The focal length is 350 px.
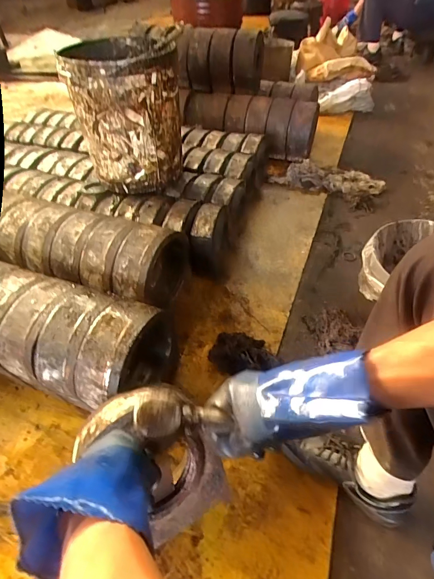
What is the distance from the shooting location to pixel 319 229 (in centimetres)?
121.5

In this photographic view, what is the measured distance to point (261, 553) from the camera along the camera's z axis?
23.27 inches

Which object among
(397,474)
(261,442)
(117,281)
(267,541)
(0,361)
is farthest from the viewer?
(117,281)

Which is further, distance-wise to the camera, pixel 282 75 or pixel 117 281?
pixel 282 75

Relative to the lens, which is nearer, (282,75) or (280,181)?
(280,181)

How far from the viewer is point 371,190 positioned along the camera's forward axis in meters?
1.344

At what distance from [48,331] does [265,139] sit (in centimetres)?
111.1

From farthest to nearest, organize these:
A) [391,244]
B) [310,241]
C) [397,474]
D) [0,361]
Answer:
1. [310,241]
2. [391,244]
3. [0,361]
4. [397,474]

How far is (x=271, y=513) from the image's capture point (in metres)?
0.627

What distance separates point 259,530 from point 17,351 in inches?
21.44

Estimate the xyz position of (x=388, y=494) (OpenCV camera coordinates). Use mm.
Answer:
(278, 332, 565)

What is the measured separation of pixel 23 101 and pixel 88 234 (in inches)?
67.49

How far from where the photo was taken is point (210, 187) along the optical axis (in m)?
1.073

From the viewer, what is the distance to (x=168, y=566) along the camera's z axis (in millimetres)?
585

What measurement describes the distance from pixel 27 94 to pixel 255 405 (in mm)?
2396

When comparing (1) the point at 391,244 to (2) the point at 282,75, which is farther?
(2) the point at 282,75

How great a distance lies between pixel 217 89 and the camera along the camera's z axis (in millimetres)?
1496

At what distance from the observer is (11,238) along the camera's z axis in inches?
33.64

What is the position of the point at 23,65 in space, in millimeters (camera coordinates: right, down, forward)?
(-1250, -1444, 2250)

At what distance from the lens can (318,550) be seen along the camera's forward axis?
0.586 m

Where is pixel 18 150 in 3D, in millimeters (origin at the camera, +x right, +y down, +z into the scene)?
(-687, -481, 1206)

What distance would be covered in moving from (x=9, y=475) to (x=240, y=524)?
454 mm

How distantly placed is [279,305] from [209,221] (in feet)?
0.983
